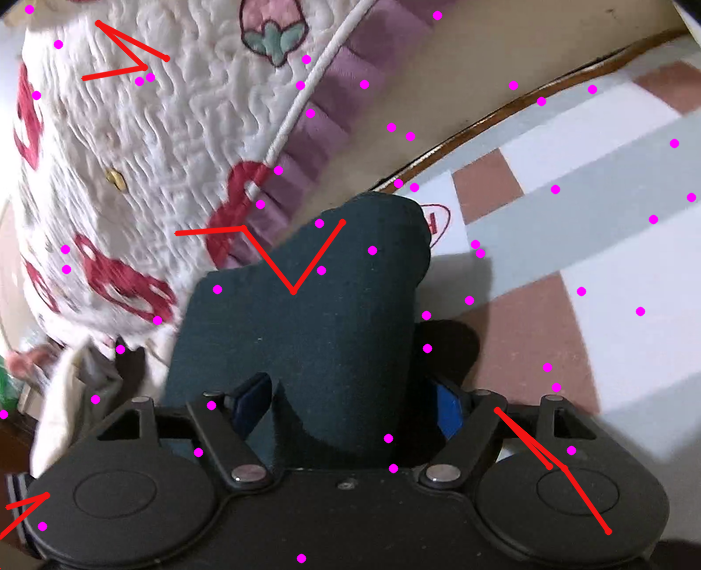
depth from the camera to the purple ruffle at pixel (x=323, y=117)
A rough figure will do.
26 centimeters

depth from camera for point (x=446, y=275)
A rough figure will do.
19 centimeters

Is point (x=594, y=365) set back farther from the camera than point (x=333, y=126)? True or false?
false

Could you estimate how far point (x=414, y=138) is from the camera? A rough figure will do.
28 centimeters

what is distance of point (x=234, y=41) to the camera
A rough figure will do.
21 centimeters

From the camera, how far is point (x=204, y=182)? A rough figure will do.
33 centimeters

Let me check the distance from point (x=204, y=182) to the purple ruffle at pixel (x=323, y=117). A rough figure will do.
16 centimeters

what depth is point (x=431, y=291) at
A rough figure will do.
19 centimeters

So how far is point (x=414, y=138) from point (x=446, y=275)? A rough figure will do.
16 centimeters

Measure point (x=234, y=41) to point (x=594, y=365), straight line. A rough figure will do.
33 centimeters

